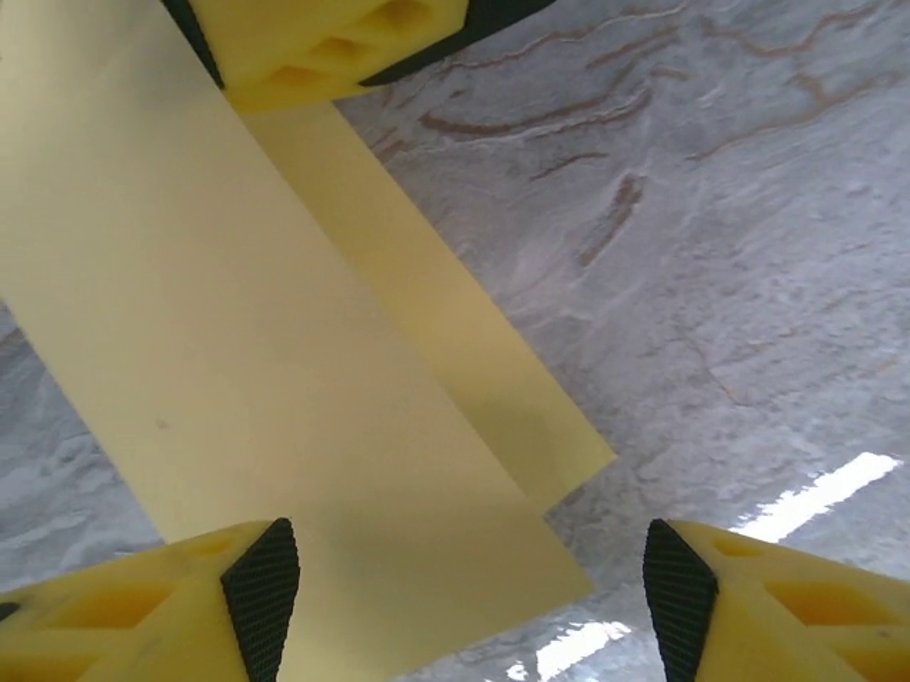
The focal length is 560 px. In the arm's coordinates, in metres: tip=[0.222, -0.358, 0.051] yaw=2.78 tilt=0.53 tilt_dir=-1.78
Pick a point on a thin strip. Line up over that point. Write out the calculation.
Thin strip: at (469, 355)
Where the gripper would land: (483, 506)
Gap right in the picture ≈ -0.002 m
Gap up in the picture ≈ 0.034 m
Picture right, in the arm's axes = (cos(yaw), sin(yaw)) = (cos(2.78), sin(2.78)) = (-0.935, 0.354)
Picture up, in the arm's axes = (-sin(yaw), cos(yaw)) = (-0.354, -0.935)
Move = gap right × picture right + gap up × picture up = -0.002 × (-0.935, 0.354) + 0.034 × (-0.354, -0.935) = (-0.010, -0.032) m
New position = tip + move = (0.222, -0.358) + (-0.010, -0.032) = (0.212, -0.390) m
Distance to move = √((-0.010)² + (-0.032)²) = 0.034 m
Lined up before moving (within 0.02 m)? 0.034 ≥ 0.02, so no
